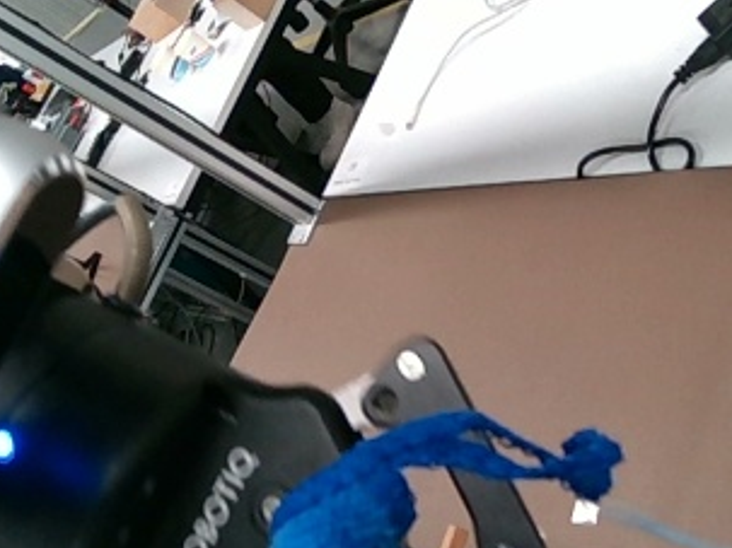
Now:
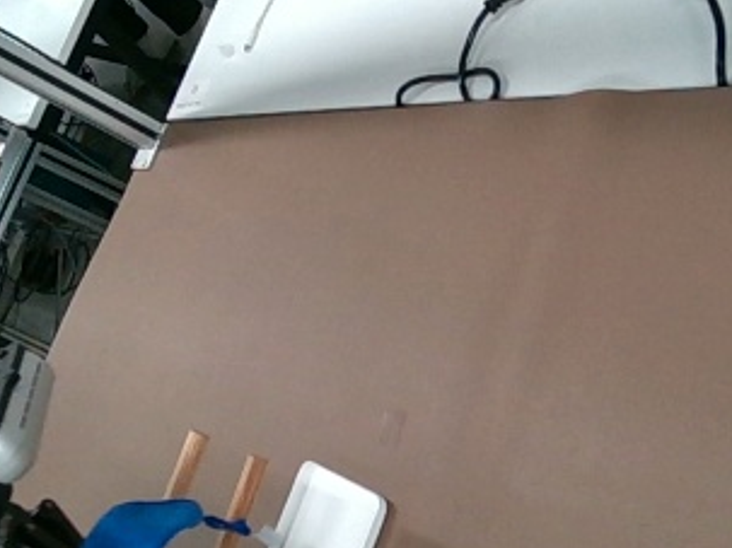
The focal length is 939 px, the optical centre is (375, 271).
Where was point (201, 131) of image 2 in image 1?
[362, 207]
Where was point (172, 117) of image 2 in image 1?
[330, 193]
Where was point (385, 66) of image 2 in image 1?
[563, 139]
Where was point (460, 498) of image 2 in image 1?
out of view
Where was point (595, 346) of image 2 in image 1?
out of view
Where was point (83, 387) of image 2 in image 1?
hidden
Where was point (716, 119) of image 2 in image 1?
out of view
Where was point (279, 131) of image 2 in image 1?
[447, 205]
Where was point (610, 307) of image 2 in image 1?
out of view
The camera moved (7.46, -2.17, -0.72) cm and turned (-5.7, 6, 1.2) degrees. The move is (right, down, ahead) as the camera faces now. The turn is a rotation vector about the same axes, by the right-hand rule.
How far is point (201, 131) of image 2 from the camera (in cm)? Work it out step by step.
Match in image 1: (362, 207)
Lens distortion: small
Without the rotation = (362, 207) rotated by (5.7, -6, -1.2) degrees = (260, 113)
Shift in x = 260 - 201 = 59 px
Pixels from centre = 260 - 375 = -115 px
Depth = (focal length * move right - pixels from centre * move ahead) / shift = (939 * 7.46 - (-115) * (-0.72)) / 59 = (7004.94 - 82.8) / 59 = 6922.14 / 59 = 117.3 cm
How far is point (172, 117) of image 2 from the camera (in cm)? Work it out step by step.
Match in image 1: (330, 193)
Lens distortion: small
Without the rotation = (330, 193) rotated by (5.7, -6, -1.2) degrees = (227, 98)
Shift in x = 227 - 172 = 55 px
Pixels from centre = 227 - 375 = -148 px
Depth = (focal length * move right - pixels from centre * move ahead) / shift = (939 * 7.46 - (-148) * (-0.72)) / 55 = (7004.94 - 106.56) / 55 = 6898.38 / 55 = 125.4 cm
